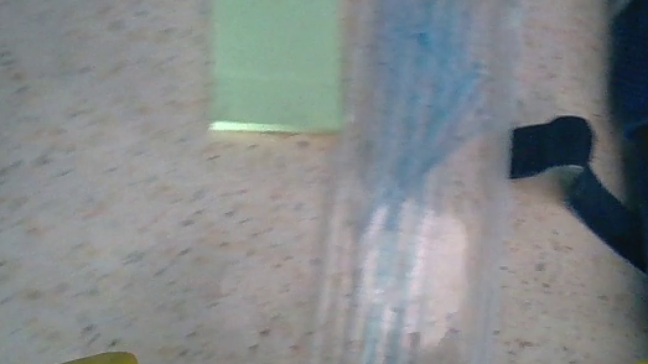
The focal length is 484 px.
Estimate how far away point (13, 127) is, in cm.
16.7
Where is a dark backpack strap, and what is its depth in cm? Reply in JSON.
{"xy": [561, 147], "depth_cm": 21.6}
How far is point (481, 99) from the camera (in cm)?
24.0
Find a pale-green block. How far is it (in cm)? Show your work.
Position in the image: (278, 35)
Edges: (211, 35), (341, 35)
Size in the image = 341 - 211 = 130 px
Real size ~ 5.3 cm
Distance = focal length * real size / size in the image = 484 * 5.3 / 130 = 19.7 cm
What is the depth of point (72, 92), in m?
0.175
